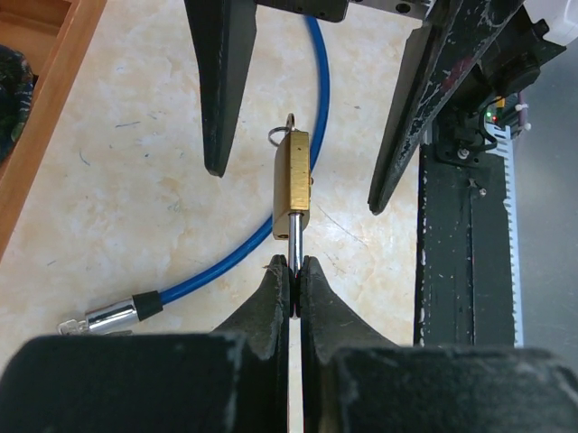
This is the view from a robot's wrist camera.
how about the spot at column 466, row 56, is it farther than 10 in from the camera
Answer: No.
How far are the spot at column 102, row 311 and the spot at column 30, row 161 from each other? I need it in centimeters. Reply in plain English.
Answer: The spot at column 30, row 161 lies at a distance from the spot at column 102, row 311 of about 15.2 cm.
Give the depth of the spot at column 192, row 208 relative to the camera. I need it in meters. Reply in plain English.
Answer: Along the camera's viewing axis, the spot at column 192, row 208 is 0.394 m out.
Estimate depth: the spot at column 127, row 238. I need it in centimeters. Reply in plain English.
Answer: Measured from the camera, the spot at column 127, row 238 is 37.2 cm away.
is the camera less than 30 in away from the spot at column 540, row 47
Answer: Yes.
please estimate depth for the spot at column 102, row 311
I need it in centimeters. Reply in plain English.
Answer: Seen from the camera, the spot at column 102, row 311 lies at a depth of 33.0 cm.
